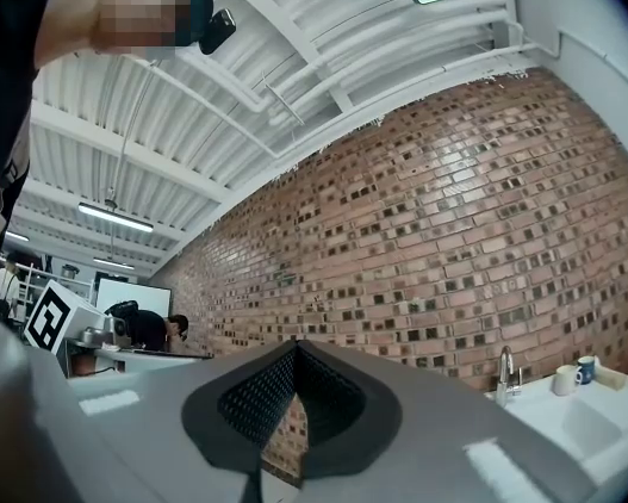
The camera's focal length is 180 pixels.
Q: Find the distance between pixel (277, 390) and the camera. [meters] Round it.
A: About 0.08 m
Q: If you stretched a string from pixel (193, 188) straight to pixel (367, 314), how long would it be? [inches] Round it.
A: About 84 in
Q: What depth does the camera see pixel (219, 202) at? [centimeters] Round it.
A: About 204 cm
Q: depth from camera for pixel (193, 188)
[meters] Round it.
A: About 1.74 m
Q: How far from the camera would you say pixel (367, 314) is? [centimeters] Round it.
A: About 83 cm
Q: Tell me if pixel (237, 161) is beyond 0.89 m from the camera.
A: Yes
